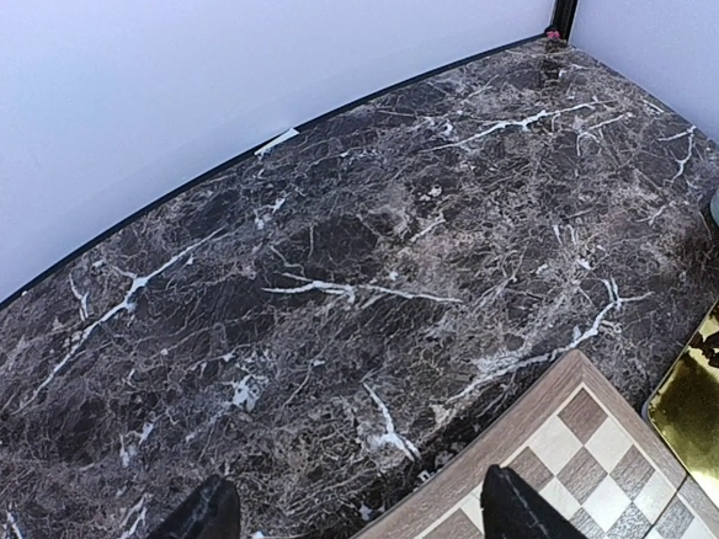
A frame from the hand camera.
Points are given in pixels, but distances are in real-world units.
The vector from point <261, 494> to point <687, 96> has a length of 81.3 centimeters.
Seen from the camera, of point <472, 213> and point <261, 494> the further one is point <472, 213>.
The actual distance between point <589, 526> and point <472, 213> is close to 29.4 centimeters.
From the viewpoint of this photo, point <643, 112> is 49.4 centimeters away.
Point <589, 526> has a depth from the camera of 21.6 centimeters.
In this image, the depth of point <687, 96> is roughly 52.3 centimeters.
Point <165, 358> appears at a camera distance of 33.3 centimeters.
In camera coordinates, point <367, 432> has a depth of 29.4 centimeters.
